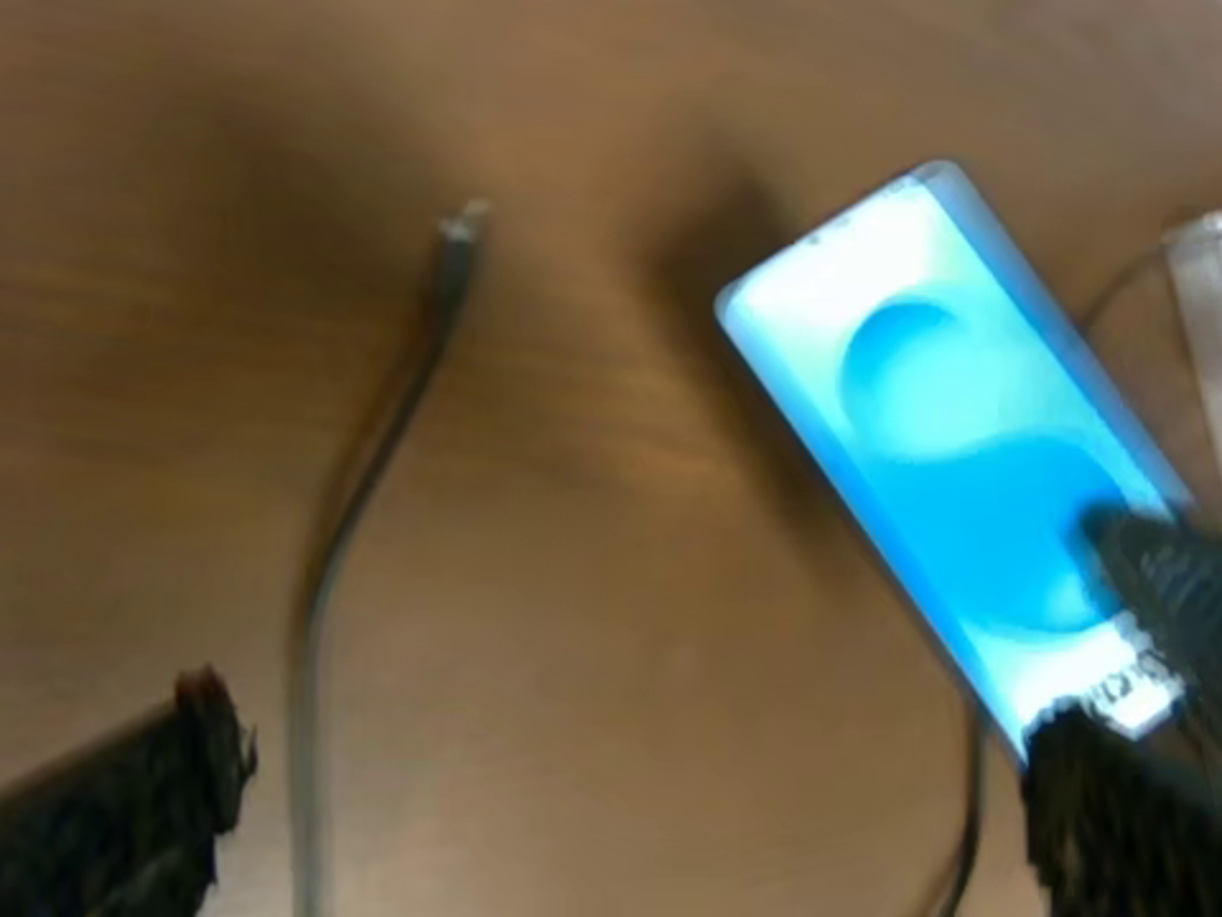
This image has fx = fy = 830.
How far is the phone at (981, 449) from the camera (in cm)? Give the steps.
Physical size ≈ 15.4 cm
Edge pixels: (827, 224), (1164, 716)
Apparent size = √((1164 − 827)² + (716 − 224)²) = 596 px
Depth = focal length × physical size ÷ apparent size = 830 × 15.4 ÷ 596 = 21.4 cm
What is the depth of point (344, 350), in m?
0.238
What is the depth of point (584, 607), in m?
0.258
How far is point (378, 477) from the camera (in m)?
0.236
